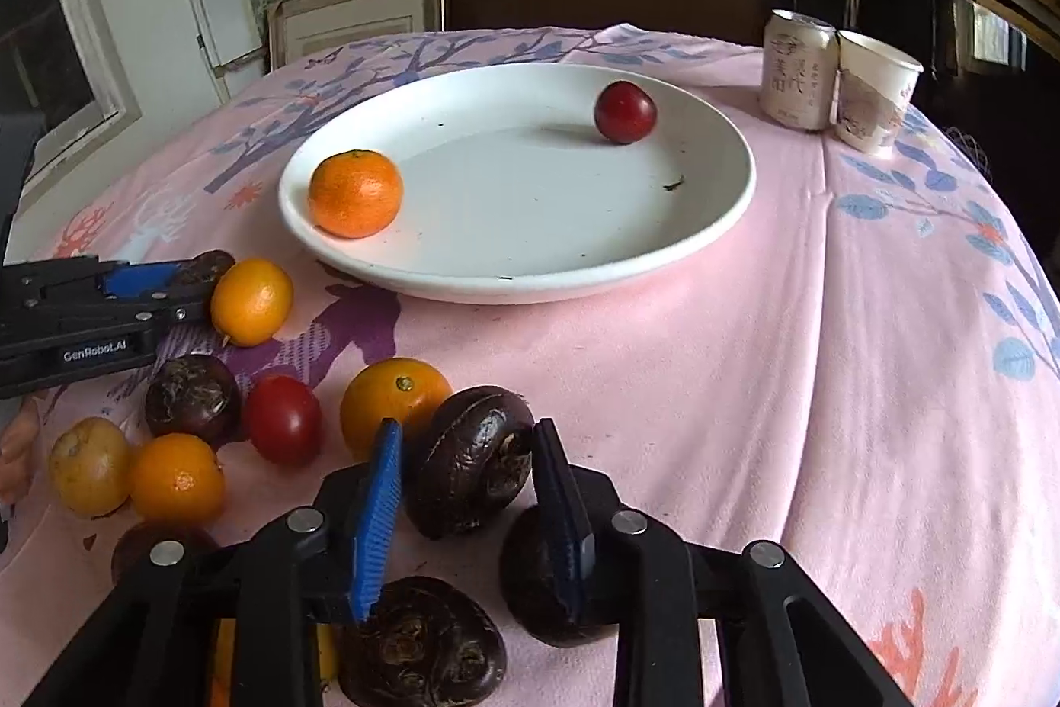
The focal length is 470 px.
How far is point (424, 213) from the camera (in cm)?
23.9
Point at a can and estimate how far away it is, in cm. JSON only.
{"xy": [799, 69], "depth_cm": 24.8}
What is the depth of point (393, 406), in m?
0.13
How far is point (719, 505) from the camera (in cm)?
12.0
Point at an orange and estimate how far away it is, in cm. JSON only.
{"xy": [395, 406], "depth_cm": 12.7}
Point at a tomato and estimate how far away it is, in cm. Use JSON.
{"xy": [284, 418], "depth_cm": 14.4}
